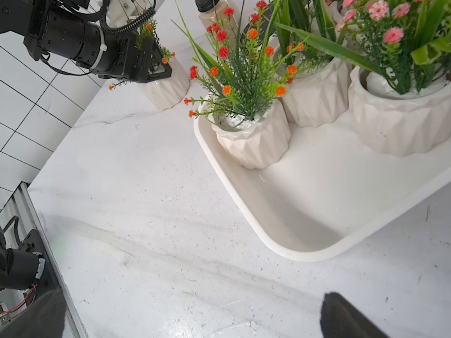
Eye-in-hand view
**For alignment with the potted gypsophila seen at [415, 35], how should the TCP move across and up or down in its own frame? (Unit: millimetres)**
Right by 163 mm, up by 77 mm.

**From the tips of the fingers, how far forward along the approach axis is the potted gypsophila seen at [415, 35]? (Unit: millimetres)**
148 mm.

